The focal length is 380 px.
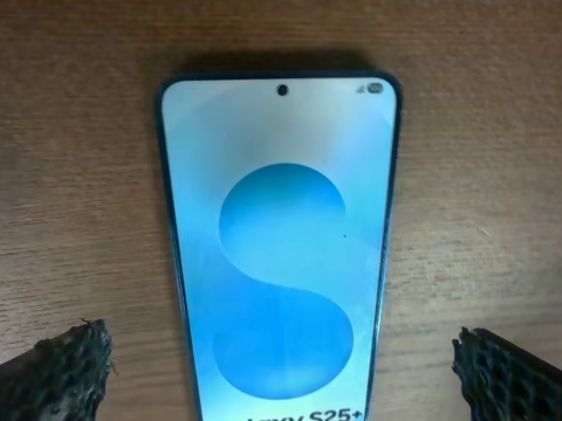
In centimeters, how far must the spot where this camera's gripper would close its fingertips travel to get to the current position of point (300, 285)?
4.6

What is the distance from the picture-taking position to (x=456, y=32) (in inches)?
4.85

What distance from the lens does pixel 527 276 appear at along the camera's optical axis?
163mm

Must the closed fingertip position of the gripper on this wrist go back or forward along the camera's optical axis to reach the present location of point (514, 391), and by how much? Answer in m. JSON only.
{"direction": "back", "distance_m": 0.020}

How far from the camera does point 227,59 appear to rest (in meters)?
0.118

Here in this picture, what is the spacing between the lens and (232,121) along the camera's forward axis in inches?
4.60

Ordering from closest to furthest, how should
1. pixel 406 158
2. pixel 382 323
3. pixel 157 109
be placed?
pixel 157 109
pixel 406 158
pixel 382 323

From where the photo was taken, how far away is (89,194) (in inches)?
5.04

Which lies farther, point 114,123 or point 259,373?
point 259,373

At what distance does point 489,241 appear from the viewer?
15.4 centimetres

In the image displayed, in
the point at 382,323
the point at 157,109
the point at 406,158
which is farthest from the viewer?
the point at 382,323

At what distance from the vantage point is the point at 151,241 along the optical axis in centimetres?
13.7

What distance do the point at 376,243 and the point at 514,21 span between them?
0.088 m

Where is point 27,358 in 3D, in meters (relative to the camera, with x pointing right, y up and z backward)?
(-0.048, -0.028, -0.073)

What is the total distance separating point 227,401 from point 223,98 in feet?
0.399

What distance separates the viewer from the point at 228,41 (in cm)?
11.6

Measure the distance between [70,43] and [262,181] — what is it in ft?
0.227

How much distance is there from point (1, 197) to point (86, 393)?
0.075m

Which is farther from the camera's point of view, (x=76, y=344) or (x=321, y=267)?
(x=321, y=267)

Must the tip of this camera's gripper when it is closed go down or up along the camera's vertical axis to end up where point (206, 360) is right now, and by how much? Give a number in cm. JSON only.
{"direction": "down", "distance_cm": 2.5}

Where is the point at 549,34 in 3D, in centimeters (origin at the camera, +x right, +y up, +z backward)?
(9.2, 6.0, -12.7)

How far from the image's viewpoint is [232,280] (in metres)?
0.137

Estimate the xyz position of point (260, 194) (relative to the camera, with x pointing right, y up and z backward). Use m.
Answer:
(-0.007, 0.005, -0.126)

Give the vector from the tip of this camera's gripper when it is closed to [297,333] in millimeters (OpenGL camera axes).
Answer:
(5, -14, -53)

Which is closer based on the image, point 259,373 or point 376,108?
point 376,108

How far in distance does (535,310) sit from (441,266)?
5.8cm
